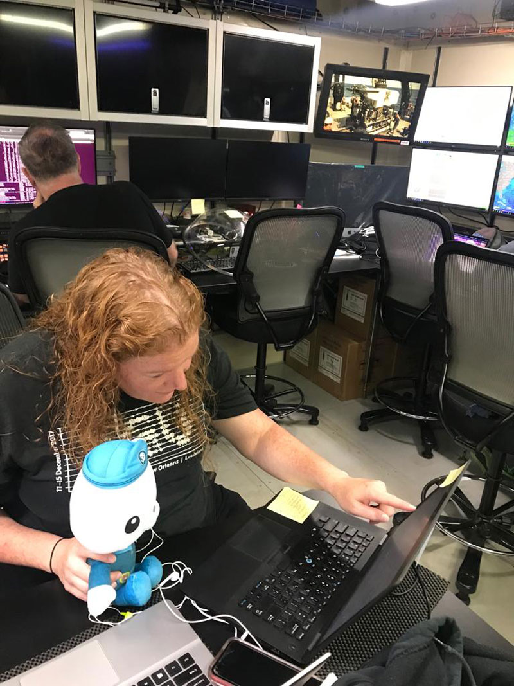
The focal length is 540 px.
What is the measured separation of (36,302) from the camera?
1.91 meters

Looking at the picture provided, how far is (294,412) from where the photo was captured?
2797mm

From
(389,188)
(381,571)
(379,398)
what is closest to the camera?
(381,571)

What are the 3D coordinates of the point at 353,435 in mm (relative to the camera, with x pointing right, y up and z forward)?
(484, -463, 2713)

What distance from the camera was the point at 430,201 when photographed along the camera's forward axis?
337 cm

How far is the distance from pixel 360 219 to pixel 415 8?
54.8 inches

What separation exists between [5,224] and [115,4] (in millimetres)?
1108

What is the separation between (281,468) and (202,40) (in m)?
2.23

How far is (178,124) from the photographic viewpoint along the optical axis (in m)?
2.65

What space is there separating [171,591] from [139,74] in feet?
7.68

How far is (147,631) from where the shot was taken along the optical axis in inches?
29.3

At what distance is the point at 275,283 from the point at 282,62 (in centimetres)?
126

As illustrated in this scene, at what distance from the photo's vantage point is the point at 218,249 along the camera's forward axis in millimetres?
2664

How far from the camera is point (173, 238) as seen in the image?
2635 millimetres

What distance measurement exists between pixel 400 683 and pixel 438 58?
380 centimetres

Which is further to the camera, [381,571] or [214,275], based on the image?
[214,275]

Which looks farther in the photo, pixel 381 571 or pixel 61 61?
pixel 61 61

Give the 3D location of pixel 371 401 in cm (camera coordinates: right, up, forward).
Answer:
(65, -33, 308)

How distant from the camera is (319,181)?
126 inches

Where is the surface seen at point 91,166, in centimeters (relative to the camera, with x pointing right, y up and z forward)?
(-81, 87, 267)

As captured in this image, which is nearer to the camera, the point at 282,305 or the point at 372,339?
the point at 282,305

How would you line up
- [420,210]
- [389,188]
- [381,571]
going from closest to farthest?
[381,571], [420,210], [389,188]

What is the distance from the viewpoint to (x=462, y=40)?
131 inches
